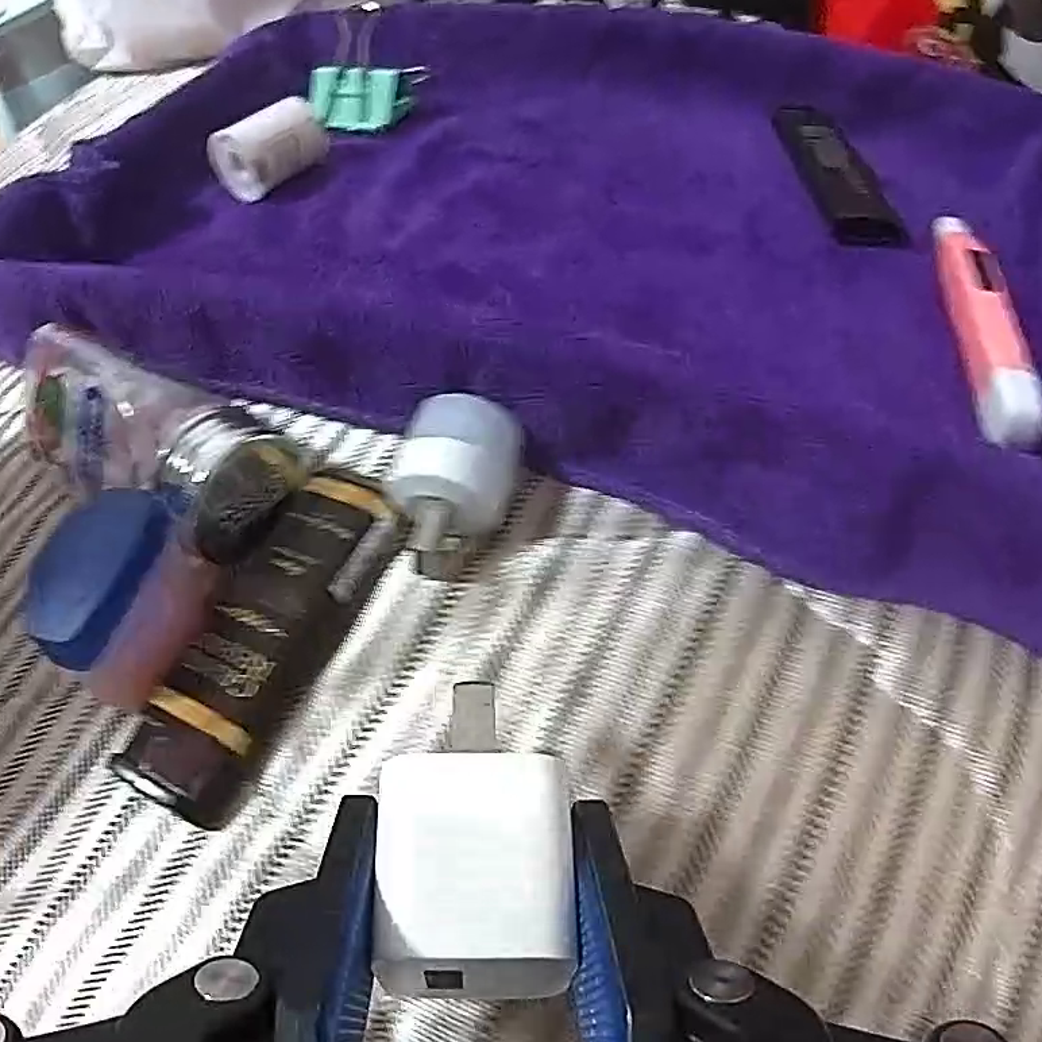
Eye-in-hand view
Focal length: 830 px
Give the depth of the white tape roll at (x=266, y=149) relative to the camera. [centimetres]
around 24.0 centimetres

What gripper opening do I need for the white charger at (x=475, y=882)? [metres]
around 0.025 metres

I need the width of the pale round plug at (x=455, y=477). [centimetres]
around 2.4 centimetres

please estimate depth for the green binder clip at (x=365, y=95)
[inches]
around 10.6 inches

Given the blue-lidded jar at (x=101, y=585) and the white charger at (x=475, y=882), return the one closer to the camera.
the white charger

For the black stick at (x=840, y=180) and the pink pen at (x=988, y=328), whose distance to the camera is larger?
the black stick

